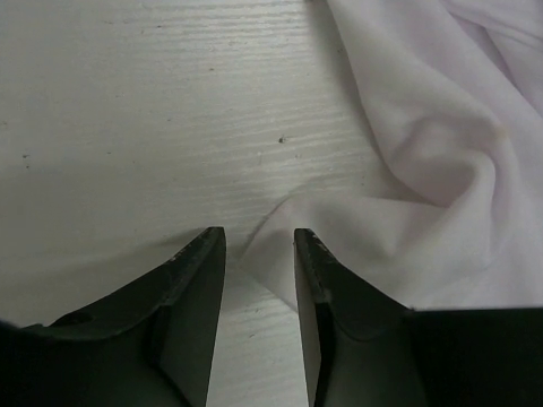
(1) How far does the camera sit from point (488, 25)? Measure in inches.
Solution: It's 6.7 in away.
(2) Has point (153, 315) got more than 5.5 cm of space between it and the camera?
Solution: Yes.
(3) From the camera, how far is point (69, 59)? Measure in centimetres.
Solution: It's about 13.1 cm away.
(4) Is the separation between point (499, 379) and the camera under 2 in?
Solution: Yes.
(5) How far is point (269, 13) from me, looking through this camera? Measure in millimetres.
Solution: It's about 145 mm away.
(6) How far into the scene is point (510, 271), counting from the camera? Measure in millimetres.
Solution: Somewhere near 187 mm.
